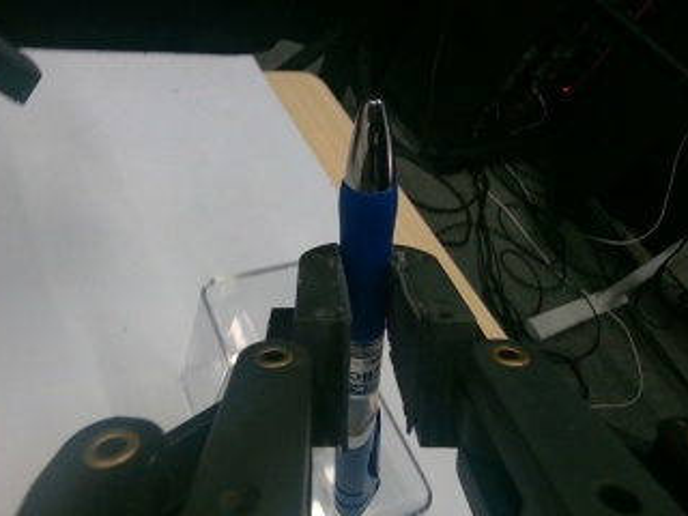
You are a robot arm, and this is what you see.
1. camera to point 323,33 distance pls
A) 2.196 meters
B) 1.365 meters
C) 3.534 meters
B
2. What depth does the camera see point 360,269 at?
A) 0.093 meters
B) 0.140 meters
A
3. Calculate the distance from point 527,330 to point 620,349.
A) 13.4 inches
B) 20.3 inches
A
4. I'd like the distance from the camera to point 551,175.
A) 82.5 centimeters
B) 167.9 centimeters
B
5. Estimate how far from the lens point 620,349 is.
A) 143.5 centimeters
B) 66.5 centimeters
A
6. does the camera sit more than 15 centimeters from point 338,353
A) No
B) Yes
A
